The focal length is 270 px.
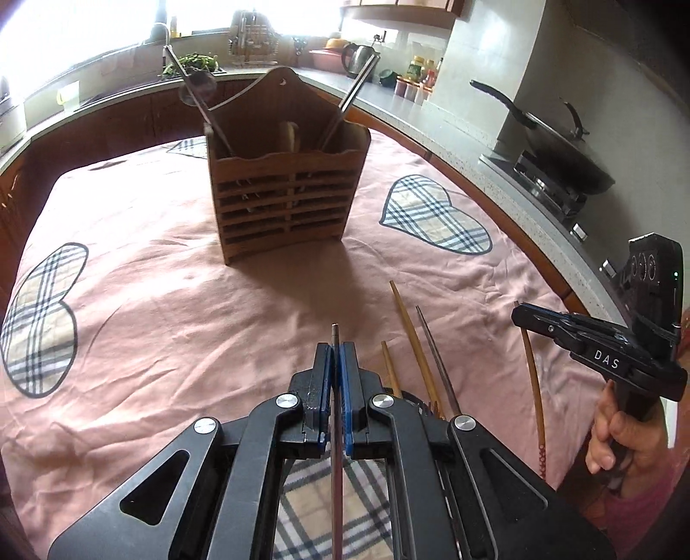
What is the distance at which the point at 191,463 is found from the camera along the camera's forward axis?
1.78 inches

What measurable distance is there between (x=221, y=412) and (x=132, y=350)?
98mm

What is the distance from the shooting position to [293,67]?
1220 millimetres

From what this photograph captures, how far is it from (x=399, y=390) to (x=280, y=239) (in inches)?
7.41

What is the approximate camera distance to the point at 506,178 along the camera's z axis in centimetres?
48.0

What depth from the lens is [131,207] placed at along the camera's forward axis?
11.28 inches

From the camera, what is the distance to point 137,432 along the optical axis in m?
0.135

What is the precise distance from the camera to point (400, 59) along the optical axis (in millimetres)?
1044

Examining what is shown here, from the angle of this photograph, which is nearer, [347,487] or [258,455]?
[258,455]

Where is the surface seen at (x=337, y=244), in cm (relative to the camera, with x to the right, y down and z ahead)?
(0.6, -4.4, 30.9)

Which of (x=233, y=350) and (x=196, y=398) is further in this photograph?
(x=233, y=350)

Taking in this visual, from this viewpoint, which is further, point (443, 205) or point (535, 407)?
point (443, 205)

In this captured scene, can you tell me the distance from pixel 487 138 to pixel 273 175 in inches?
32.00

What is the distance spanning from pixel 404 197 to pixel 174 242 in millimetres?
345

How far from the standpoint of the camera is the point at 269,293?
24.6 cm

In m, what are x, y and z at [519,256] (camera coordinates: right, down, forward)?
(0.323, -0.045, 0.373)

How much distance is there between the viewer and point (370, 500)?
5.76 inches

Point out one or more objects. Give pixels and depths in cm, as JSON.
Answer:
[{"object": "wooden utensil holder", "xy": [284, 203], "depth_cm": 24.0}, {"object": "pink cloth", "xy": [173, 310], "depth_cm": 21.1}]
